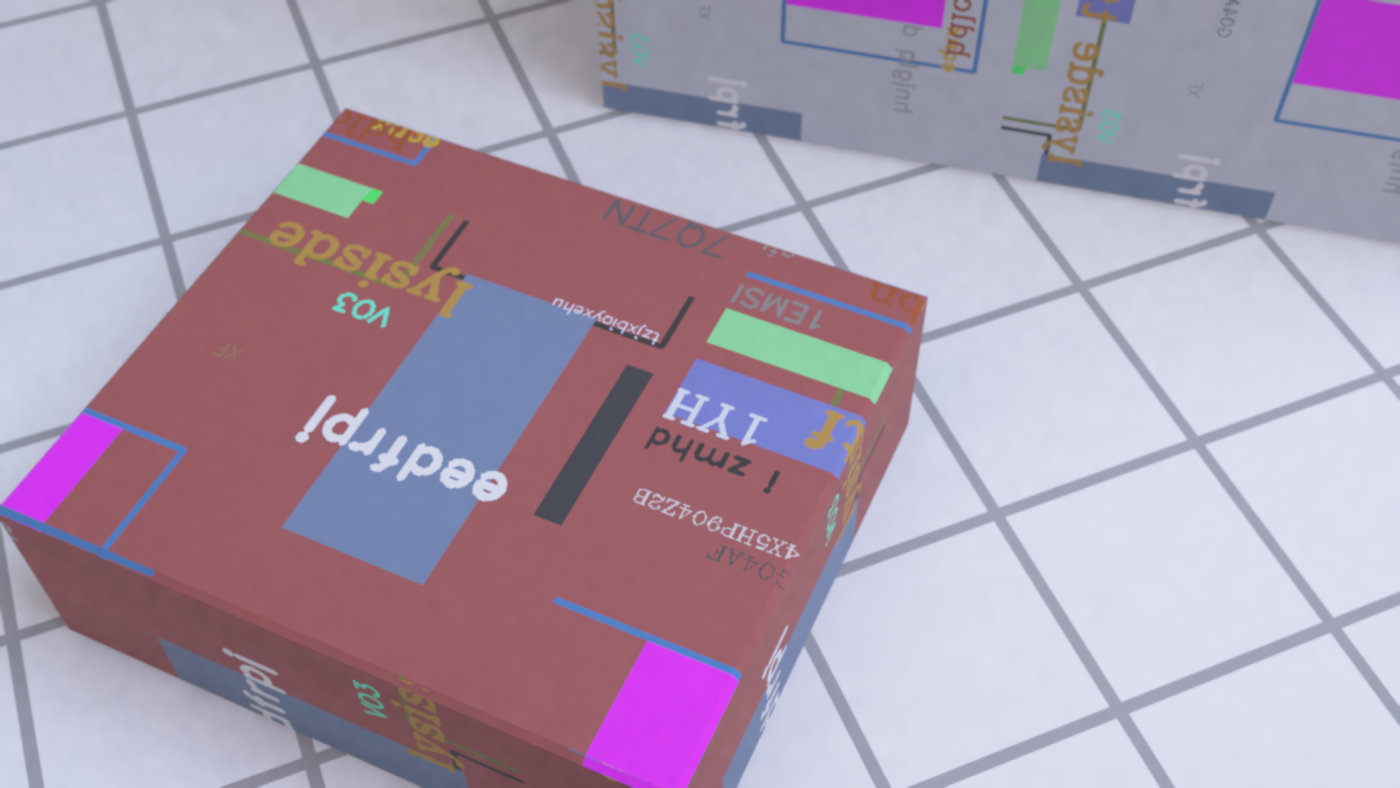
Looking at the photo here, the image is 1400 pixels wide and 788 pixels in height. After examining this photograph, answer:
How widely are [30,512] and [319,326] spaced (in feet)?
0.127

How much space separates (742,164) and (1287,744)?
0.116 metres

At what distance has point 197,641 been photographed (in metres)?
0.182

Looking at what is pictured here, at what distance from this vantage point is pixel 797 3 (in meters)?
0.232

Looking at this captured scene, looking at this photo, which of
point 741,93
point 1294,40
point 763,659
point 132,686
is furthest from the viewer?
point 741,93

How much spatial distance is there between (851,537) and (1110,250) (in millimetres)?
67

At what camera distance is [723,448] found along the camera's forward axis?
0.599ft

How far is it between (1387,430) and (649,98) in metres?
0.119

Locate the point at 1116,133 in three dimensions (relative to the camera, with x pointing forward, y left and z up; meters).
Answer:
(0.235, -0.061, 0.038)

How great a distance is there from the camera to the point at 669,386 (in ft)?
0.617

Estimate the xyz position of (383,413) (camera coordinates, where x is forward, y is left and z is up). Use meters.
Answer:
(0.186, 0.037, -0.002)

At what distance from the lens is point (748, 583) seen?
171 millimetres

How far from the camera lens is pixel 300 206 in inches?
8.14

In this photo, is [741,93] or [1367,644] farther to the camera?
[741,93]

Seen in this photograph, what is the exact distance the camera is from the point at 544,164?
0.251 metres

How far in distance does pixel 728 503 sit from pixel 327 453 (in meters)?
0.046

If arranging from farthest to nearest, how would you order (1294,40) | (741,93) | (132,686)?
(741,93) → (1294,40) → (132,686)

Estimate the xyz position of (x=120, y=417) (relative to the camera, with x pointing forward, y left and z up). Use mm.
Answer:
(186, 67, -3)

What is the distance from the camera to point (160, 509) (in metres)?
0.178

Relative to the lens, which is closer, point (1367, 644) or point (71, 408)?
point (1367, 644)

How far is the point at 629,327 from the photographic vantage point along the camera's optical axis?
0.194 m

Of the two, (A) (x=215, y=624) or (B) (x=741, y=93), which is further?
(B) (x=741, y=93)
